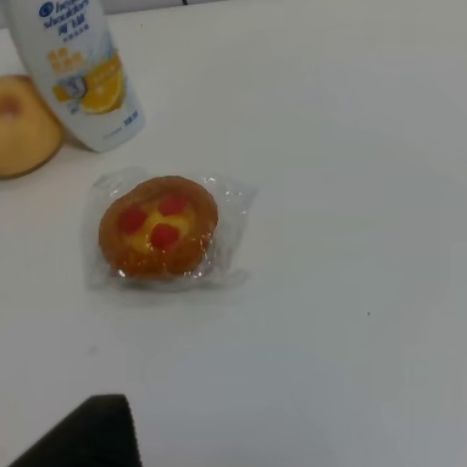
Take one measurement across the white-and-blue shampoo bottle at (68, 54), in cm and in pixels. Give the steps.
Physical size ≈ 6.0 cm
Endpoints: (27, 70), (113, 38)
Apparent size = √((113 − 27)² + (70 − 38)²) = 92 px
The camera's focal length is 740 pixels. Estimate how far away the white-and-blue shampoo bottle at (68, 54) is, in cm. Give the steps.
Distance from the camera = focal length × physical size / apparent size = 740 × 6.0 / 92 = 48.3 cm
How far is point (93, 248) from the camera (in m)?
0.492
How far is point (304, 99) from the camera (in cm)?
57.8
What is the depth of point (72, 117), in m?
0.526
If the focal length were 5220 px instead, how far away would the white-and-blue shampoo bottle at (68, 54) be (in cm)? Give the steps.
Distance from the camera = focal length × physical size / apparent size = 5220 × 6.0 / 92 = 340.4 cm
